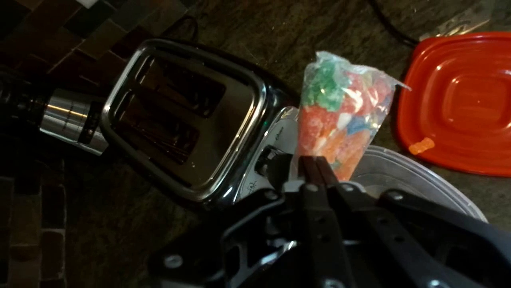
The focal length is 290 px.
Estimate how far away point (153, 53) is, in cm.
34.3
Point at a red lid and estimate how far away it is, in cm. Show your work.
Pixel: (455, 108)
Opposite edges: (454, 36), (454, 169)
Apparent size = 169 - 36 = 133 px
True size ~ 15.7 cm
Depth = focal length * true size / apparent size = 290 * 15.7 / 133 = 34.2 cm
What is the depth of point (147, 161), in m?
0.29
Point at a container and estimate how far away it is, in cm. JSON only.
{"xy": [387, 171], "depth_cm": 29.7}
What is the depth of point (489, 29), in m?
0.35
